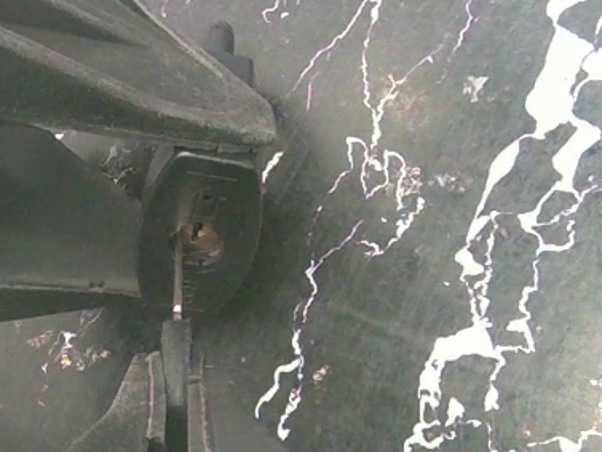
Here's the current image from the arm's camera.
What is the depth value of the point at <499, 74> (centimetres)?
19.9 cm
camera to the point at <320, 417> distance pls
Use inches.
7.0 in
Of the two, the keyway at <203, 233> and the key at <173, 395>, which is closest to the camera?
the key
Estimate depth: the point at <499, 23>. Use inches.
8.1 in
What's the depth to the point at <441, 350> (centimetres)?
17.3 cm
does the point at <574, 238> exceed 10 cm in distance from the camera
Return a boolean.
true
